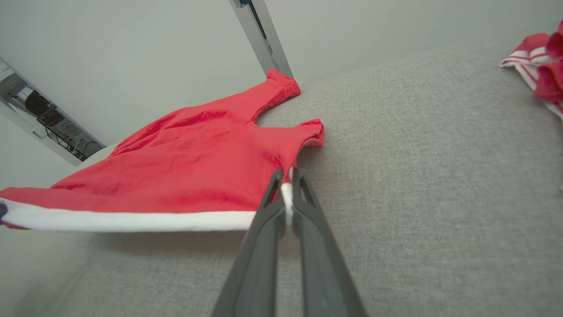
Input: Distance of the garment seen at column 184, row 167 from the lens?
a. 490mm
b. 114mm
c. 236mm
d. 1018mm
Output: c
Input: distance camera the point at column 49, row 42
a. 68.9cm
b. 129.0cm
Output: a
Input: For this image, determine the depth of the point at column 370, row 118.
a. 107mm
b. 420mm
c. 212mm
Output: c
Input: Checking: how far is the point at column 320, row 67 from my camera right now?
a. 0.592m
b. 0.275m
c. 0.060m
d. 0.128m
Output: a
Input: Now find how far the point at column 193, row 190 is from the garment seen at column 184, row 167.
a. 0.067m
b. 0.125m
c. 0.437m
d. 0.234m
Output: a
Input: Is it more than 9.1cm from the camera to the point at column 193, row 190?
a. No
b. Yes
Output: b
